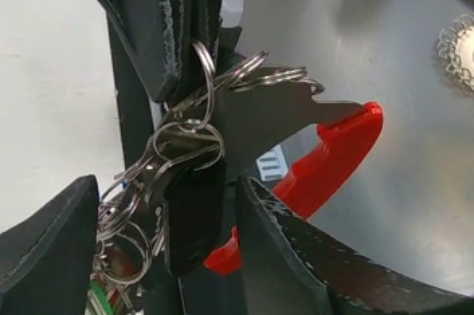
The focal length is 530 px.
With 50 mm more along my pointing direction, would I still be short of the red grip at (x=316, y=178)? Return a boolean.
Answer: false
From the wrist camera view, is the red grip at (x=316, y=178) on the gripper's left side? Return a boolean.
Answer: false
